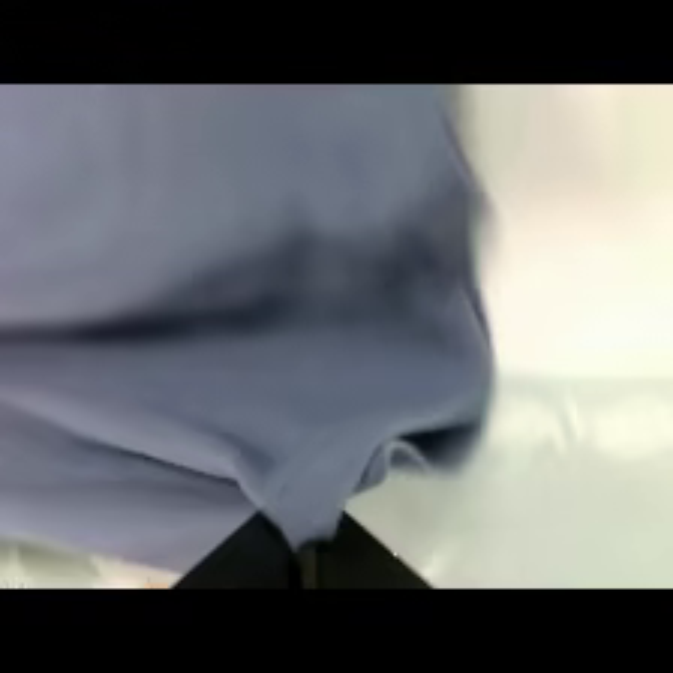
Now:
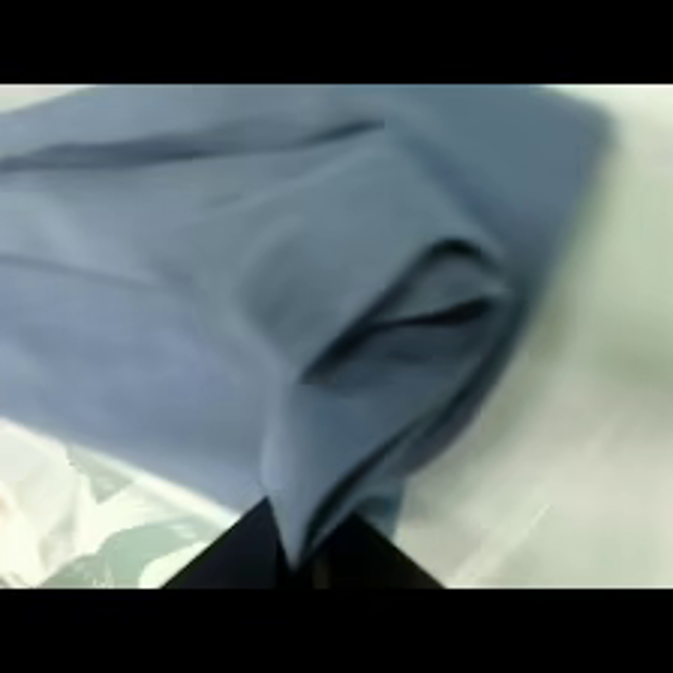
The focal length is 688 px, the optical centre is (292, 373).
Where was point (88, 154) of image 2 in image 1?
out of view
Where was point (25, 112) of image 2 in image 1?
out of view
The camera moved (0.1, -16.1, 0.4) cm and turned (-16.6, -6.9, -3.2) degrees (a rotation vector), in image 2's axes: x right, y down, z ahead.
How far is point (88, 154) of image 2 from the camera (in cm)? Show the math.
Same point in image 1: out of view, so can't triangulate
Estimated depth ≈ 22.8 cm
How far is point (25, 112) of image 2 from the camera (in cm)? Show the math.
Same point in image 1: out of view, so can't triangulate
Estimated depth ≈ 23.5 cm
